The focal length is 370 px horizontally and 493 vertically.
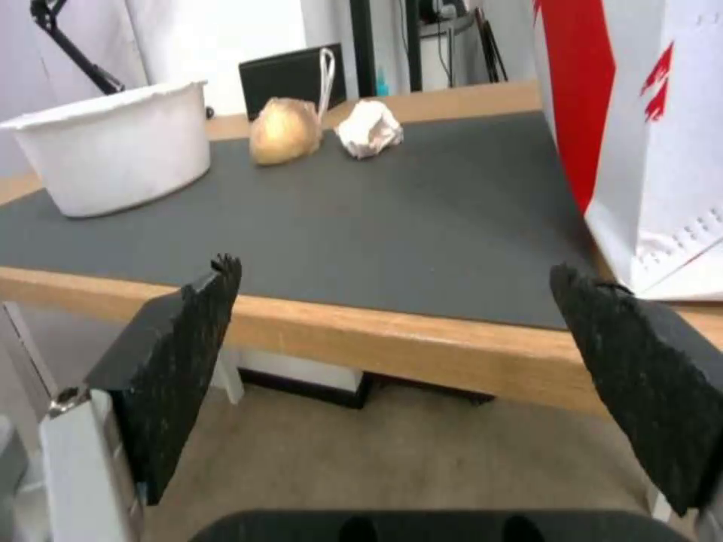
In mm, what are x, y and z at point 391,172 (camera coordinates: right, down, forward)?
(31, -81, 399)

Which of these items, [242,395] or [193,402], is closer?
[193,402]

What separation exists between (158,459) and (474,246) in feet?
0.720

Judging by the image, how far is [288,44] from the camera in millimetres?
895

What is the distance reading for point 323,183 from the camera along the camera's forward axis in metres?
0.411

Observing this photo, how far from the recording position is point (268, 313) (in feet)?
0.809

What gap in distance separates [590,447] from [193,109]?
3.731 ft

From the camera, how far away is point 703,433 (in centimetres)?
6.9

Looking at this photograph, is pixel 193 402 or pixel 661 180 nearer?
pixel 193 402

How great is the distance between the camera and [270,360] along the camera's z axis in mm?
1371

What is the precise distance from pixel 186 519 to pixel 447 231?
109.8 centimetres

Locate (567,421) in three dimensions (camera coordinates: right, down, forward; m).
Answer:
(0.607, 0.338, 1.079)

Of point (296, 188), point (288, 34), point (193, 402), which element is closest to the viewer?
point (193, 402)

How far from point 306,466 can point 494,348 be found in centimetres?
104.5

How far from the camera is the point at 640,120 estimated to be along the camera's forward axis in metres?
0.165

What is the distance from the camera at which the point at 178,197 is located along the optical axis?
0.463m

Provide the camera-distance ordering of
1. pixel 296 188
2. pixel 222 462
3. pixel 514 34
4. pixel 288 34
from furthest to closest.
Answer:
pixel 514 34 → pixel 222 462 → pixel 288 34 → pixel 296 188

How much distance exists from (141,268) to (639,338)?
0.355 metres

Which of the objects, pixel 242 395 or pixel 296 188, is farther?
pixel 242 395

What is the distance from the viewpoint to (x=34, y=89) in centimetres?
115.0

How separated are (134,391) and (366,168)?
368 mm

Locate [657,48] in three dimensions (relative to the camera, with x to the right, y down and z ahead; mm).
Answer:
(126, -71, 155)

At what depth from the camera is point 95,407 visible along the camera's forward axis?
0.226 feet
